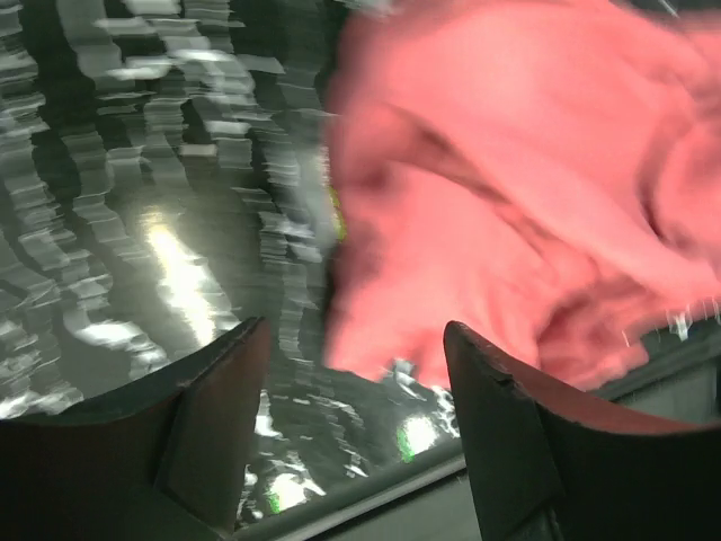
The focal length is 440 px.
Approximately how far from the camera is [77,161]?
9.09 inches

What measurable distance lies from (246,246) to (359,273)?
7.3 centimetres

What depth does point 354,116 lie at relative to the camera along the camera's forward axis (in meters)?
0.242

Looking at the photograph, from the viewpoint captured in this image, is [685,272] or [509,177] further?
[685,272]

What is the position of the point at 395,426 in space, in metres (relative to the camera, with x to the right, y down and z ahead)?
(0.025, 0.114, 0.330)

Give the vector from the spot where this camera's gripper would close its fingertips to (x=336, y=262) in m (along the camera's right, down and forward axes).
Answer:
(-0.014, -0.027, 0.129)

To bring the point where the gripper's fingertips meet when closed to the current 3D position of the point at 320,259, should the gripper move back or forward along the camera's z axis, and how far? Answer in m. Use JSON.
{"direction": "forward", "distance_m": 0.130}

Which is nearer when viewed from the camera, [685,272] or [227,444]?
[227,444]

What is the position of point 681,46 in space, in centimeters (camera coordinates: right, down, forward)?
(20.7, -14.8, 28.3)

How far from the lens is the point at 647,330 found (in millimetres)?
365

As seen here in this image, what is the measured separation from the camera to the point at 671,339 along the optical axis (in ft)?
1.230

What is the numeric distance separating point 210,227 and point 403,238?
0.371 feet

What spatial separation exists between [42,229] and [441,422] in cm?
29.1

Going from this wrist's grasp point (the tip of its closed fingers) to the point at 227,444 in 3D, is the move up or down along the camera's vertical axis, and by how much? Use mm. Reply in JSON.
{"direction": "down", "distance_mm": 22}

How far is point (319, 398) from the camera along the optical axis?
0.307 meters

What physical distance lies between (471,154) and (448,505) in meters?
0.285

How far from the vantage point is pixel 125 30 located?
8.67 inches

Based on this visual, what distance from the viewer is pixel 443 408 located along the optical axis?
336 millimetres

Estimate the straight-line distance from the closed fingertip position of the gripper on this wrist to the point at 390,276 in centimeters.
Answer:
10.1

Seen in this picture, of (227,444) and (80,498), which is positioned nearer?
(80,498)

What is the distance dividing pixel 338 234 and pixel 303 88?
88 millimetres

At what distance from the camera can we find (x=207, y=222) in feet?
0.839

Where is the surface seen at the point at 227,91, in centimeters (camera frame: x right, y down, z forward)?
(-7.4, -10.0, 23.9)

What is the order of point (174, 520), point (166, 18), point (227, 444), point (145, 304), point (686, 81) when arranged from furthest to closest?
point (686, 81)
point (145, 304)
point (166, 18)
point (227, 444)
point (174, 520)

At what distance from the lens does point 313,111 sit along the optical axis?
25.3cm

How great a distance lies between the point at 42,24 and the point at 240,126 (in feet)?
0.332

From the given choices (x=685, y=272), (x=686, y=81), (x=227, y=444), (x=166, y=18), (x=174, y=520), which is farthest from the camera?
(x=685, y=272)
